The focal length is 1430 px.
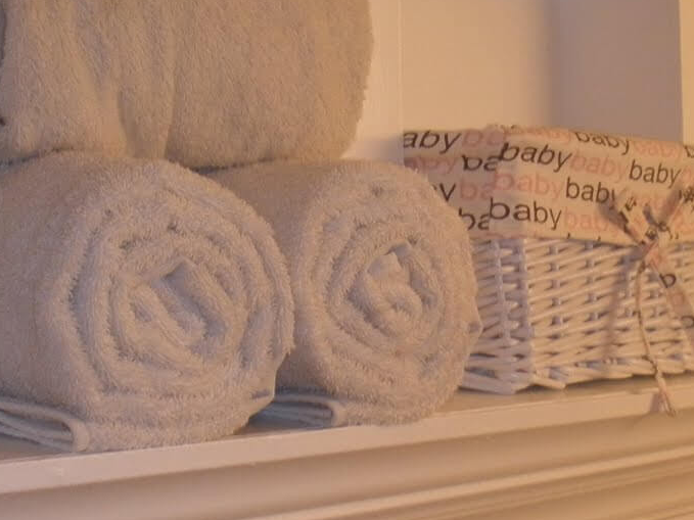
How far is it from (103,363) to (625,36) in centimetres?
69

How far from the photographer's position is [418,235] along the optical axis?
2.24 feet

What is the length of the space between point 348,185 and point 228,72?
8 centimetres

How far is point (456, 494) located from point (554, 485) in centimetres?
10

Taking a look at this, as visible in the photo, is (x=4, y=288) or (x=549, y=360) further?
(x=549, y=360)

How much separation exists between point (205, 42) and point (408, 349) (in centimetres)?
17

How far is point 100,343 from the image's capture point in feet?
1.86

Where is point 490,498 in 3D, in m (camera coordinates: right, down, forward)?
(0.08, 0.13, 0.79)

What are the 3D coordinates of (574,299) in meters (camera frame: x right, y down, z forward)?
(0.14, 0.02, 0.87)

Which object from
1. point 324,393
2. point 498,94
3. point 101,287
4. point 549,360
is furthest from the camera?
point 498,94

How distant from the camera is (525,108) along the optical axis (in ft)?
3.71

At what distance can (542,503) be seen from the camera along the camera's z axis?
2.81 ft

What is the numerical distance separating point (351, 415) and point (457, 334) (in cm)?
7

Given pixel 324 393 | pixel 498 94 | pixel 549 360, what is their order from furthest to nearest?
1. pixel 498 94
2. pixel 549 360
3. pixel 324 393

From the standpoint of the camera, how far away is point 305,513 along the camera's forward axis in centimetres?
68

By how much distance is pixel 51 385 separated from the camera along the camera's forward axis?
580mm

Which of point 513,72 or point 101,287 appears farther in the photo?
point 513,72

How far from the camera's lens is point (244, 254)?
0.61m

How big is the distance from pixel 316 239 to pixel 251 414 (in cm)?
8

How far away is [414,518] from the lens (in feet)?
2.45

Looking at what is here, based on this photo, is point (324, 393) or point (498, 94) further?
point (498, 94)

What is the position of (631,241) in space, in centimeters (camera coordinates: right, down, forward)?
(18, -1, 90)

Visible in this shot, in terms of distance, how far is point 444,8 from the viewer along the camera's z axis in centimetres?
106
